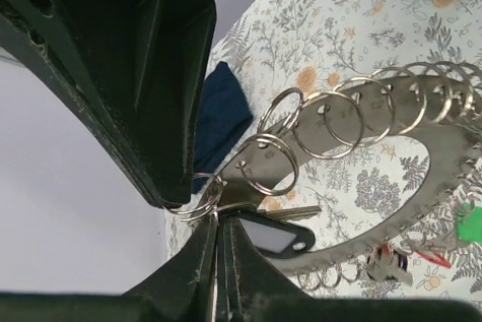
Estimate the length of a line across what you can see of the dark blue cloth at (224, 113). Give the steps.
Physical size ≈ 18.3 cm
Opposite edges: (215, 169), (232, 73)
Size in the image = √((232 − 215)² + (169 − 73)²) = 97 px
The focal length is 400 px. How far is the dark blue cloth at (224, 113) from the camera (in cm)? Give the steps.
Depth = focal length × physical size ÷ size in the image = 400 × 18.3 ÷ 97 = 75.5 cm
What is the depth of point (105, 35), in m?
0.133
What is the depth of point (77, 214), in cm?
80.6
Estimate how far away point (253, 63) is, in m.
0.721
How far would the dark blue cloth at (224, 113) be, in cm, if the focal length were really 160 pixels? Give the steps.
Depth = focal length × physical size ÷ size in the image = 160 × 18.3 ÷ 97 = 30.2 cm
